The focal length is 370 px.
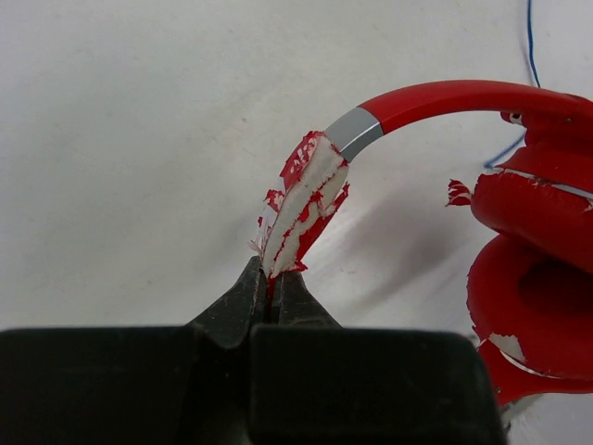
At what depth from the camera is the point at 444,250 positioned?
28.7 cm

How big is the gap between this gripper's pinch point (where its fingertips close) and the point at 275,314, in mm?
60

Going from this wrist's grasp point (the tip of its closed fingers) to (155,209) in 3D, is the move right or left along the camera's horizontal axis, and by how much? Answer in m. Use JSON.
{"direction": "left", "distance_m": 0.088}

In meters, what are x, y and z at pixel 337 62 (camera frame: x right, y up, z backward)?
(0.034, 0.115, -0.255)

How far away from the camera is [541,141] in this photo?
13.3 cm

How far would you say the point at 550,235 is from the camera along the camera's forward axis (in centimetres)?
12.5

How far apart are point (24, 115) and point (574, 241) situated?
0.975 ft

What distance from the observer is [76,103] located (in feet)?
0.768

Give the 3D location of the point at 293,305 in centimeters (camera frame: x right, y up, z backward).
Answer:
(0.1, -2.0, -9.3)

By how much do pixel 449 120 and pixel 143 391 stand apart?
29.1cm

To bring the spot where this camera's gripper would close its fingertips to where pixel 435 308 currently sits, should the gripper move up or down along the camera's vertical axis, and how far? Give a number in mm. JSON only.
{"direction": "down", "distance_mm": 50}

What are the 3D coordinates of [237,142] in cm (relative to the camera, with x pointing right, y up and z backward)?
(-3.6, 5.8, -25.2)

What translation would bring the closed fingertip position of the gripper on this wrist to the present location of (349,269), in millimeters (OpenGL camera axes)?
(51, -16, -128)

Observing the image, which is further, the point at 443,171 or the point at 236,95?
the point at 443,171

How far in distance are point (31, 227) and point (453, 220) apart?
30.4 centimetres

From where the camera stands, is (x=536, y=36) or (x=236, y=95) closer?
(x=236, y=95)

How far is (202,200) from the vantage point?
0.255 m

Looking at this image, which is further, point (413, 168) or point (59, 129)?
point (413, 168)

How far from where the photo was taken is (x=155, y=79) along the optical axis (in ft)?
0.785

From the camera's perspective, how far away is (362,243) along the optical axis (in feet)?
0.905

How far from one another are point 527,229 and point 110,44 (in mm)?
255

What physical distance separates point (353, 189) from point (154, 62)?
0.530 ft

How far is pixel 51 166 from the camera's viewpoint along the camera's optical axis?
0.237 metres

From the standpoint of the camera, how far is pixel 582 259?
121 millimetres

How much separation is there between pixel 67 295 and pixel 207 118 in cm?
15.6

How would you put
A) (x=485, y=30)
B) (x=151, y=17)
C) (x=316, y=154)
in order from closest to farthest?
(x=316, y=154), (x=151, y=17), (x=485, y=30)

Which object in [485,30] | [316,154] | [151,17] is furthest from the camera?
[485,30]
